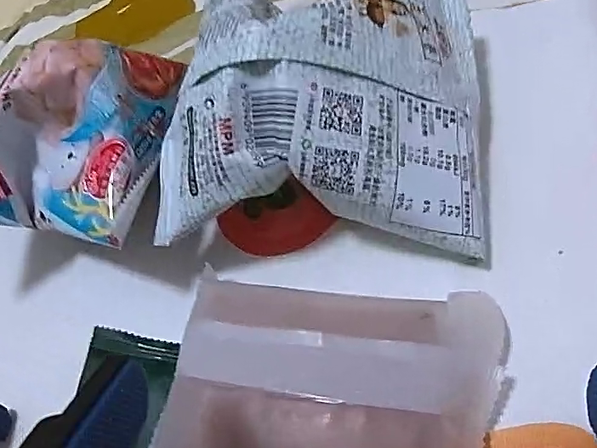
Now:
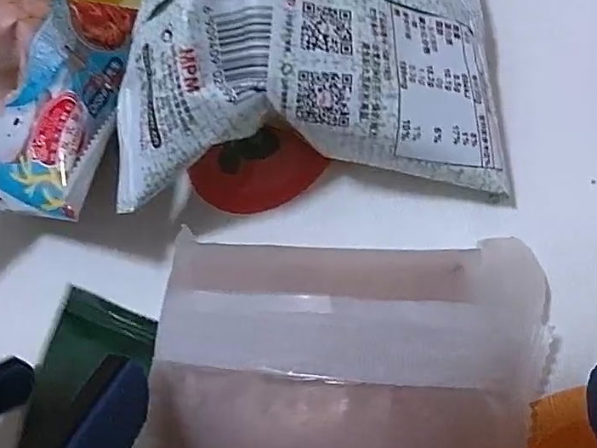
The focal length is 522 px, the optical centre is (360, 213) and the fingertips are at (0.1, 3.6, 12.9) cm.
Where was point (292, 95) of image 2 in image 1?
[308, 166]
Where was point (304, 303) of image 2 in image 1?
[301, 337]
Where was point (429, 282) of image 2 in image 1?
[403, 326]
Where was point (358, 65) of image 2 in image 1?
[365, 144]
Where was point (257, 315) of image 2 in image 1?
[262, 344]
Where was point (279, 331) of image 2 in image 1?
[279, 358]
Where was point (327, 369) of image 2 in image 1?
[316, 390]
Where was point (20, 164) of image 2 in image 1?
[72, 193]
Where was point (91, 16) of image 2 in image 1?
[140, 68]
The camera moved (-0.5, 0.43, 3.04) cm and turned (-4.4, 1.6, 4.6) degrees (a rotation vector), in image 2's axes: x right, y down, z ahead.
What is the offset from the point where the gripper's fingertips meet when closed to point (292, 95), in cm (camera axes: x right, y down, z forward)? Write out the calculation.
Same point in image 1: (308, 166)
Lens distortion: too large to triangulate
Depth ≈ 13.0 cm
Right of the camera = (x − centre x) × depth ÷ focal length = (292 − 360) × 13.0 ÷ 522 = -1.7 cm
Down from the camera = (y − centre y) × depth ÷ focal length = (95 − 213) × 13.0 ÷ 522 = -2.9 cm
From the fingertips = (right, down, depth) − fingertips = (-1.7, -2.9, 13.0) − (0.1, 3.6, 12.9) = (-1.8, -6.5, 0.1) cm
Between the fingers? no
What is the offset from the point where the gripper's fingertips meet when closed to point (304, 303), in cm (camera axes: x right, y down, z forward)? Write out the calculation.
Same point in image 1: (301, 337)
Lens distortion: small
Without the rotation = (301, 337) rotated by (4.4, -1.6, -4.6) degrees = (296, 301)
Parallax in x = 296 − 304 = -8 px, too small to triangulate
Depth ≈ 12.1 cm
Right of the camera = (x − centre x) × depth ÷ focal length = (304 − 360) × 12.1 ÷ 522 = -1.3 cm
Down from the camera = (y − centre y) × depth ÷ focal length = (303 − 213) × 12.1 ÷ 522 = 2.1 cm
From the fingertips = (right, down, depth) − fingertips = (-1.3, 2.1, 12.1) − (0.1, 3.6, 12.9) = (-1.4, -1.5, -0.8) cm
Between the fingers? maybe
